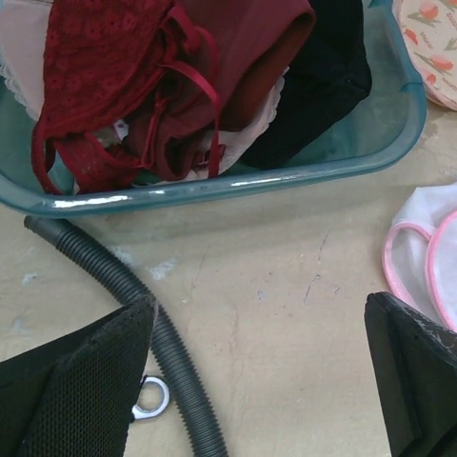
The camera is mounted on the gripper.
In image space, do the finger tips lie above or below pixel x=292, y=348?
Above.
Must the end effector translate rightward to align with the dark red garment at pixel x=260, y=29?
Nope.
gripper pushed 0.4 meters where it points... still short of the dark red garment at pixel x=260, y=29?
Nope.
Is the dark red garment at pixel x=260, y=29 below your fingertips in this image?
Nope.
